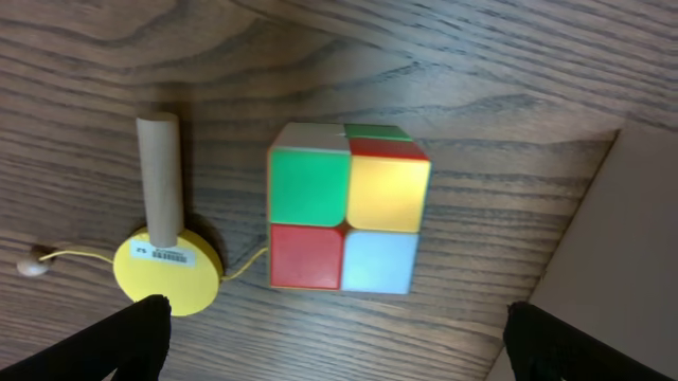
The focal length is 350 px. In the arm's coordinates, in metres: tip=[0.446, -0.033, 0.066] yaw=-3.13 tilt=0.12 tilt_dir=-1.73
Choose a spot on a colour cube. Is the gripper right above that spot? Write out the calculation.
Colour cube: pixel (348, 207)
Where the gripper would land: (335, 271)
Error right in the picture ≈ 0.003 m
Error up in the picture ≈ 0.023 m
Picture right, in the arm's axes = (cos(yaw), sin(yaw)) = (cos(-3.13), sin(-3.13)) = (-1.000, -0.012)
Picture up, in the arm's axes = (-sin(yaw), cos(yaw)) = (0.012, -1.000)
Move = error right · picture right + error up · picture up = 0.003 · (-1.000, -0.012) + 0.023 · (0.012, -1.000) = (-0.003, -0.023) m
Goal = tip + move = (0.446, -0.033) + (-0.003, -0.023) = (0.443, -0.056) m
Length of the move = √((-0.003)² + (-0.023)²) = 0.023 m
Lined up (within 0.02 m)? 0.023 ≥ 0.02, so no
